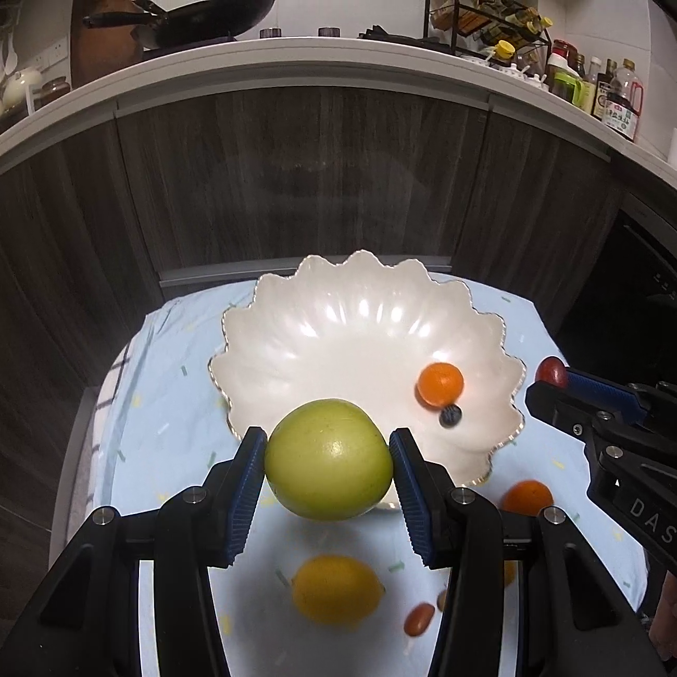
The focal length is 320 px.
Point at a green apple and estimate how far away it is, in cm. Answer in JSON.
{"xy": [329, 459], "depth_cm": 9.6}
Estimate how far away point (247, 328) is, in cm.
30.7
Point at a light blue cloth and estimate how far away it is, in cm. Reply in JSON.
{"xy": [165, 417], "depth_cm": 28.6}
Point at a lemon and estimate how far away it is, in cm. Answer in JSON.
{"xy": [336, 589], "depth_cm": 16.1}
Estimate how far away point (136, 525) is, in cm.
6.3
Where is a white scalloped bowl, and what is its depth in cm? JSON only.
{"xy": [332, 339], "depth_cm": 35.9}
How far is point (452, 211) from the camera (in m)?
0.513
